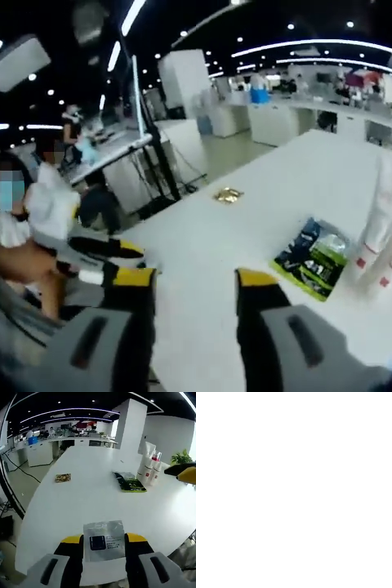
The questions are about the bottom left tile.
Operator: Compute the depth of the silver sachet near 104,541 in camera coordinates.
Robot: 4.0 inches
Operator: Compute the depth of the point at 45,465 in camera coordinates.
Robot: 84.8 inches
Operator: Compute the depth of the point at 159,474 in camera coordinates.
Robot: 21.2 inches
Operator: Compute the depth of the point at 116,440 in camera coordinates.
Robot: 104.0 inches
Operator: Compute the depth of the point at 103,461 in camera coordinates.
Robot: 20.3 inches
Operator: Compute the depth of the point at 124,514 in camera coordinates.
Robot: 8.2 inches
